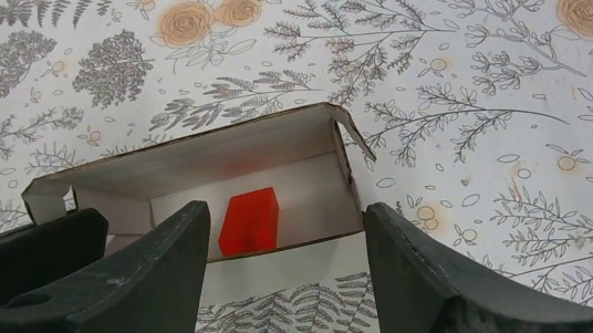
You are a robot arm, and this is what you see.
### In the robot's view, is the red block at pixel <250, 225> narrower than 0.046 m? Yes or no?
Yes

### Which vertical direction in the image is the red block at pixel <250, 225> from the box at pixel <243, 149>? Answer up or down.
down

